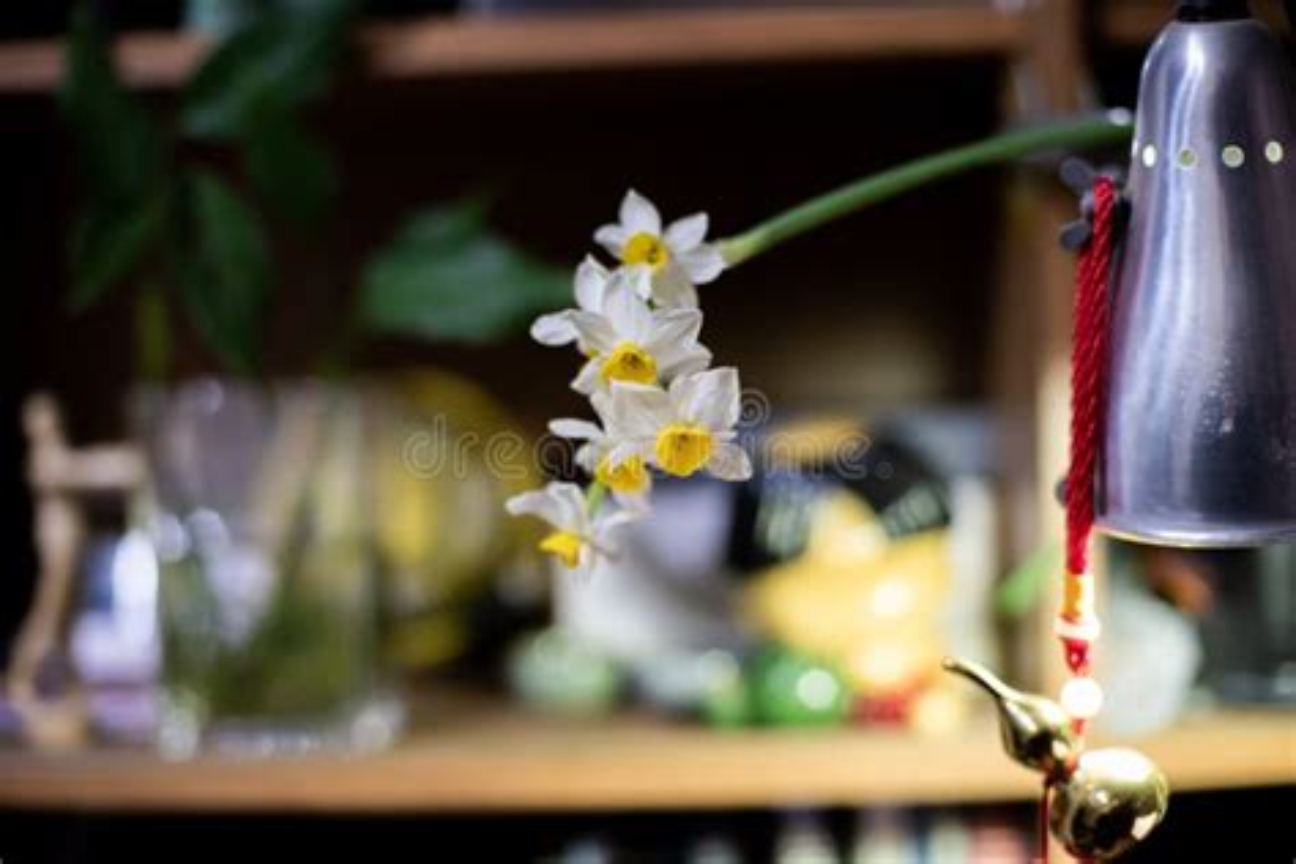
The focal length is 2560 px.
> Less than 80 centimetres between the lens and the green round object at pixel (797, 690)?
no
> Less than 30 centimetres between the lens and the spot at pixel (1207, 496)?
no
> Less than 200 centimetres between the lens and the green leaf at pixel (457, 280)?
yes
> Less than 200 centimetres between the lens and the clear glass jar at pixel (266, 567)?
yes
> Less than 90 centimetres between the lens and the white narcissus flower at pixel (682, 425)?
yes
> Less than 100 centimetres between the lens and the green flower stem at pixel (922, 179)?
yes
